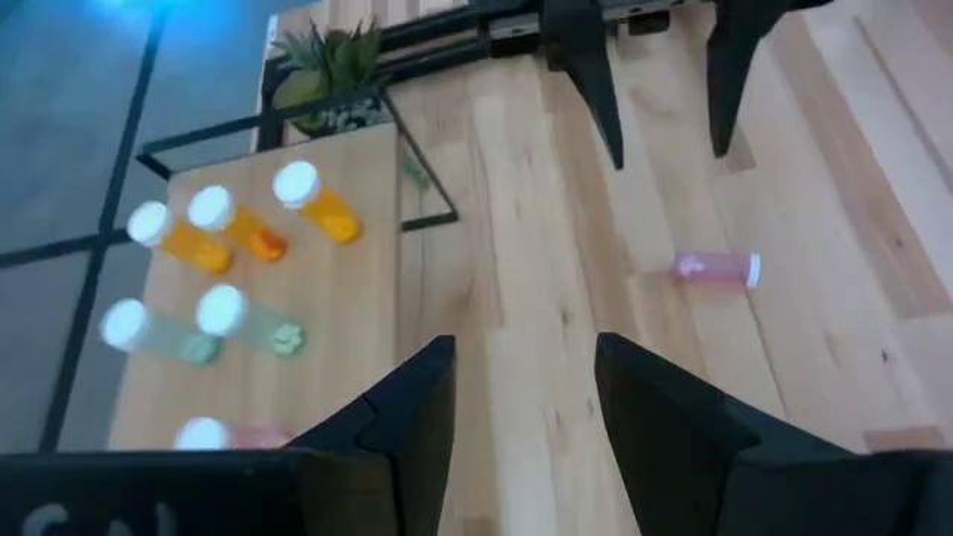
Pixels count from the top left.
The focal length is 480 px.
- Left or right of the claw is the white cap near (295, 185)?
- left
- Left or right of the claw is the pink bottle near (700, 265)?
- right
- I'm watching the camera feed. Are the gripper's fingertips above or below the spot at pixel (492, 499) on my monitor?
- above
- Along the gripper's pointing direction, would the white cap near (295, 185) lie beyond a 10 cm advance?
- yep
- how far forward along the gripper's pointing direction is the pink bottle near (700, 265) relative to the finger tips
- 0.285 m
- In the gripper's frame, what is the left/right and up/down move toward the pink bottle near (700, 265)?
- 0.172 m to the right / 0.077 m down
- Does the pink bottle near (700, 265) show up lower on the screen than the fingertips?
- nope
